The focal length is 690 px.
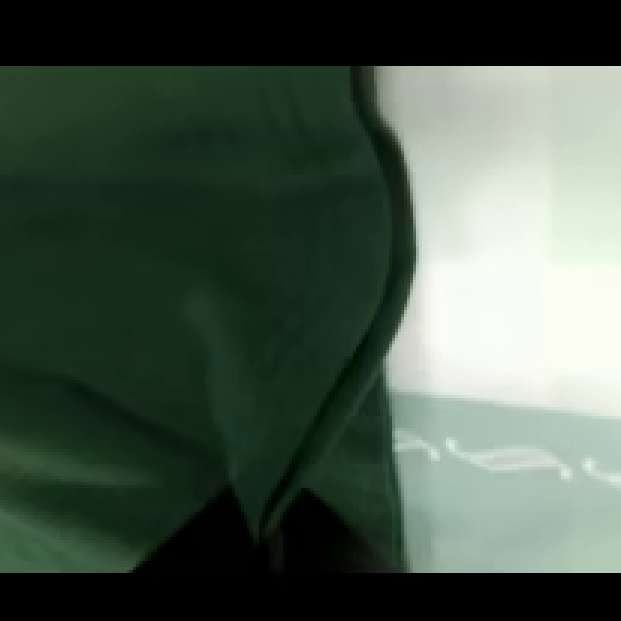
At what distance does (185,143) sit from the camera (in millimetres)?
186

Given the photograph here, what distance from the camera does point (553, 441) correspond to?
199 millimetres

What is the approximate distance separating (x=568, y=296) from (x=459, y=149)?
45 mm

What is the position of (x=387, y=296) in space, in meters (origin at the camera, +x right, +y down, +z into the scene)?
(0.021, -0.004, 0.195)

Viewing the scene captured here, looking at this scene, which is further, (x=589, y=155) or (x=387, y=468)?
(x=387, y=468)

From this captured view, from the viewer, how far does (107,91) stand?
0.185m

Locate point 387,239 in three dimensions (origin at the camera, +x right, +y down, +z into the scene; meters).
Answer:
(0.020, -0.019, 0.187)

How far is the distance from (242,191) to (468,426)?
9.6 centimetres

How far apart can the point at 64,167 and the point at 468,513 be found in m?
0.165

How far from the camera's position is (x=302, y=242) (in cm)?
19.3

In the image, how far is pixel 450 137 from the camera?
16.8cm

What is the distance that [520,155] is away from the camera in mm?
164

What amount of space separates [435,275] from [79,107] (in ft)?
0.349

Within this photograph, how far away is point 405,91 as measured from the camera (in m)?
0.167

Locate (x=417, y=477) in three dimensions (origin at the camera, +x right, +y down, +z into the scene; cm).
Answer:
(3.5, 5.5, 22.6)

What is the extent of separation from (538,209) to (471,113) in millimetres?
27

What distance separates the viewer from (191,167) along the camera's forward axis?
0.623 feet

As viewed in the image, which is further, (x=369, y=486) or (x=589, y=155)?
(x=369, y=486)

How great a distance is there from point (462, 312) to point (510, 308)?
0.012m

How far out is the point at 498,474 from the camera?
21.3 cm
